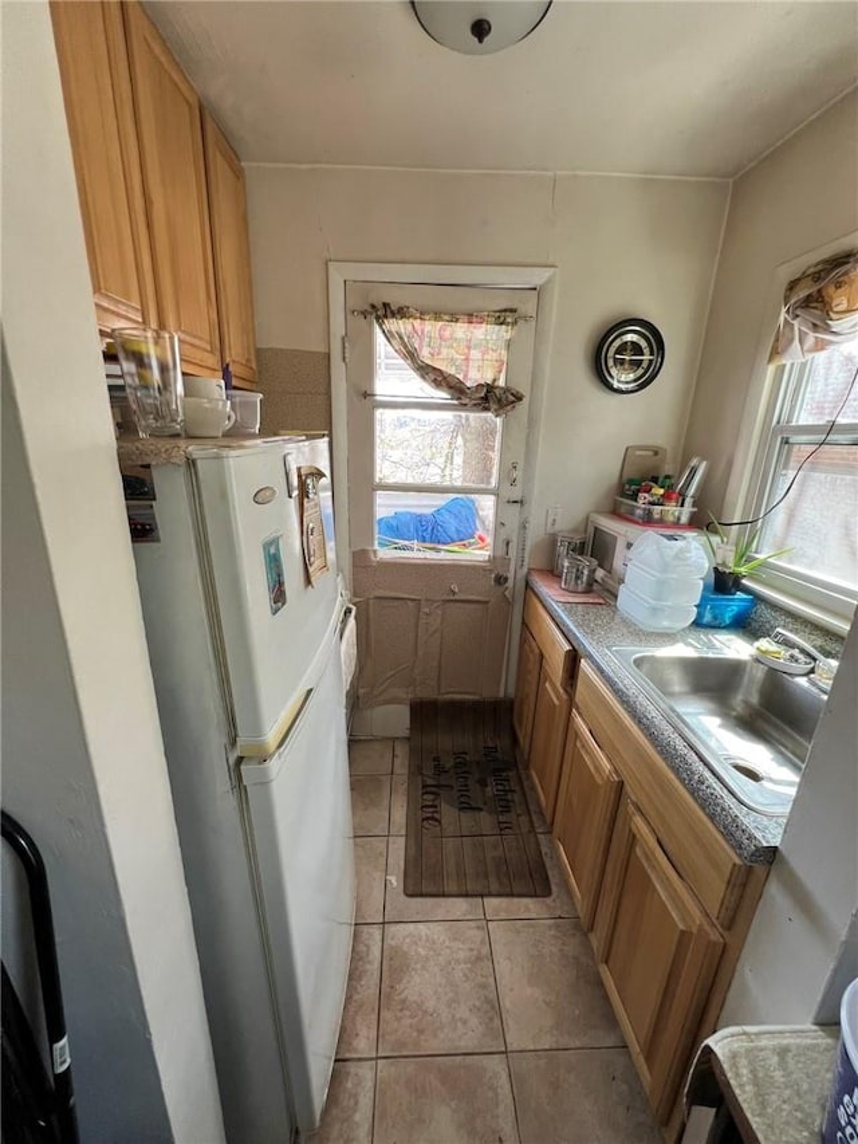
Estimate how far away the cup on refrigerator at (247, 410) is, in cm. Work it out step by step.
Endpoints: (244, 390), (244, 436)
Physical size ≈ 12.4 cm
Apparent size = 436 − 390 = 46 px
Focal length ≈ 460 px
Depth = focal length × physical size / apparent size = 460 × 12.4 / 46 = 124.0 cm
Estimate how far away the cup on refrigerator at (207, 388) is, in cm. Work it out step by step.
Endpoints: (183, 385), (225, 390)
Physical size ≈ 8.6 cm
Apparent size = √((225 − 183)² + (390 − 385)²) = 42 px
Depth = focal length × physical size / apparent size = 460 × 8.6 / 42 = 94.2 cm
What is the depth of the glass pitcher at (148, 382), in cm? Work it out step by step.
Endpoints: (144, 328), (155, 437)
Physical size ≈ 18.5 cm
Apparent size = √((155 − 144)² + (437 − 328)²) = 110 px
Depth = focal length × physical size / apparent size = 460 × 18.5 / 110 = 77.4 cm
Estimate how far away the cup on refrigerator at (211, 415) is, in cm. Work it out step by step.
Endpoints: (183, 418), (234, 418)
Physical size ≈ 9.9 cm
Apparent size = 234 − 183 = 51 px
Depth = focal length × physical size / apparent size = 460 × 9.9 / 51 = 89.3 cm
